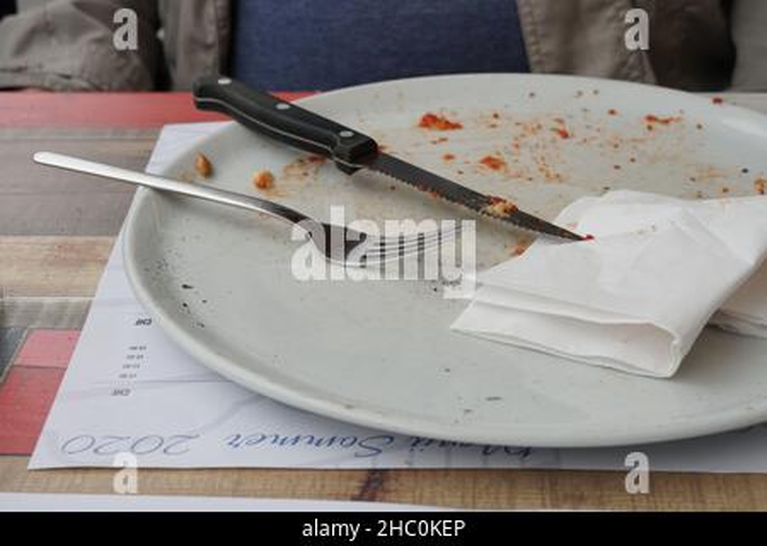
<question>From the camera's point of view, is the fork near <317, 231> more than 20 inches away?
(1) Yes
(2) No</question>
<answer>(1)</answer>
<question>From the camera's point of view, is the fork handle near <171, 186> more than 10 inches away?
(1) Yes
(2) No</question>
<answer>(1)</answer>
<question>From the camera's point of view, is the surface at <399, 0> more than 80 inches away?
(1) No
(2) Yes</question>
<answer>(1)</answer>
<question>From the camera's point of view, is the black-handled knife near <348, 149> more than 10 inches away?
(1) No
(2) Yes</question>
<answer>(2)</answer>
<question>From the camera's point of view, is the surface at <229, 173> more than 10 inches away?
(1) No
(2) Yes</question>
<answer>(2)</answer>
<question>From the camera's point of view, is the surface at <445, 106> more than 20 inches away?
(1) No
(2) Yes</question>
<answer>(2)</answer>
